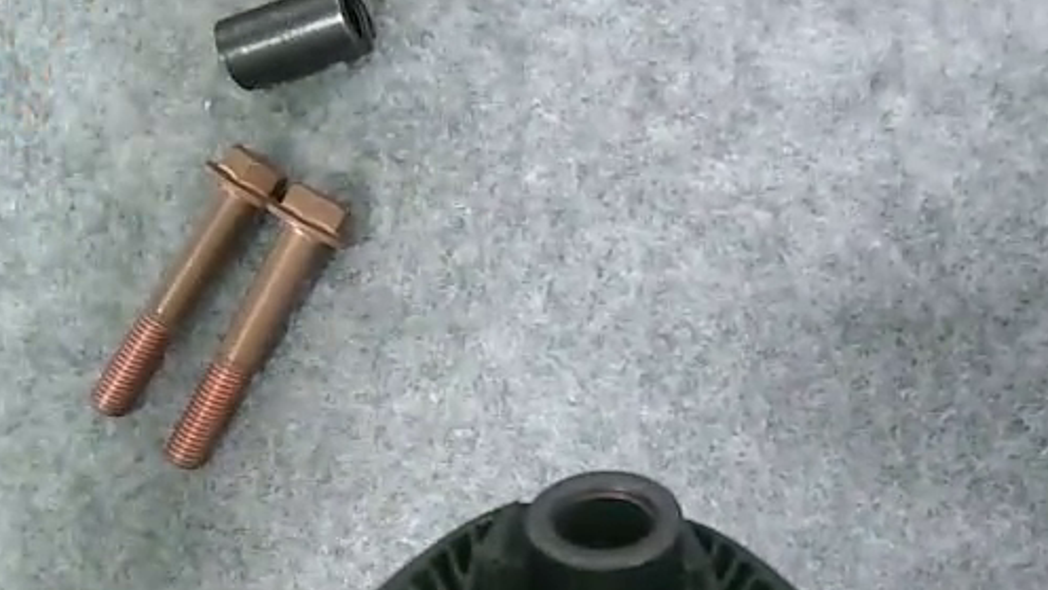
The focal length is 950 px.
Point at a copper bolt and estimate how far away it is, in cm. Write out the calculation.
Pixel: (248, 178)
Endpoints: (94, 400), (257, 155)
Span in the image = √((257 - 94)² + (400 - 155)²) = 294 px
True span ≈ 7.3 cm
Distance = focal length · true span / span in the image = 950 · 7.3 / 294 = 23.6 cm
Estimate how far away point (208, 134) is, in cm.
24.8
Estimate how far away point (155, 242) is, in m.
0.247
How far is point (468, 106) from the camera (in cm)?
23.6
